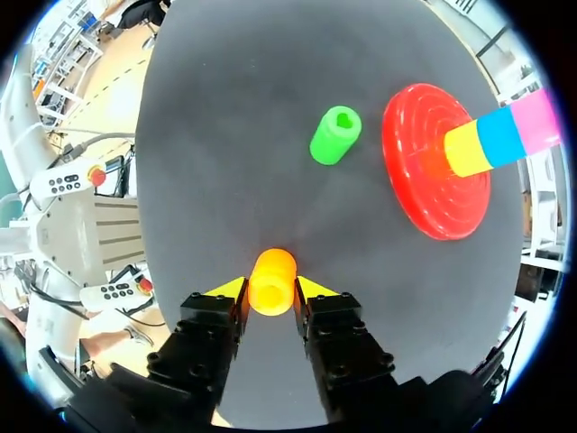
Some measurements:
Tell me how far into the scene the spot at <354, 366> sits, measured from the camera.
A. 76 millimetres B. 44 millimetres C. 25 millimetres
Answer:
B
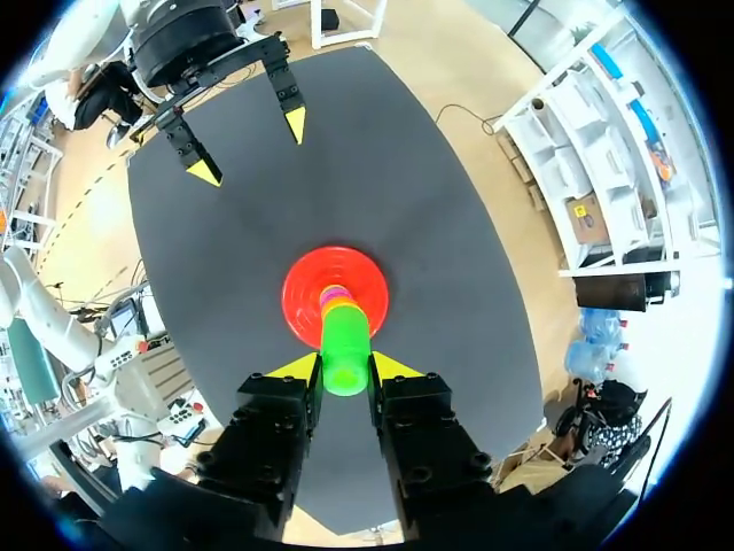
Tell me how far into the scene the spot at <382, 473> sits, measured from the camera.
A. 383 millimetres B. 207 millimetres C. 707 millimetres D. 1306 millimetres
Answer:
A
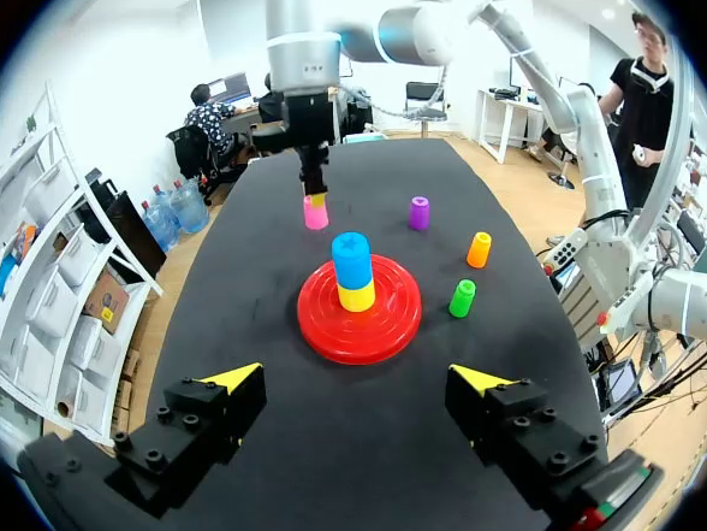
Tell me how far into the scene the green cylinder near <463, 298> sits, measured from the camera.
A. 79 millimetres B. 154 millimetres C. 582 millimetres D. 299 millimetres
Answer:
D
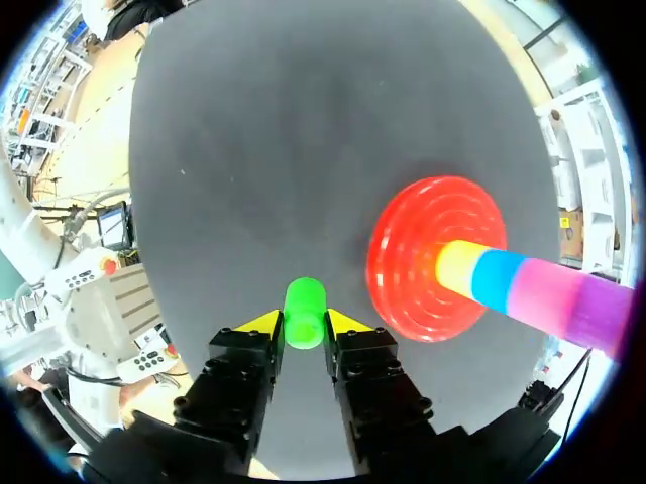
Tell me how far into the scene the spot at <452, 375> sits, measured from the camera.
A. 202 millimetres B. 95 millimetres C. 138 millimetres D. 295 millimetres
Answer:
A
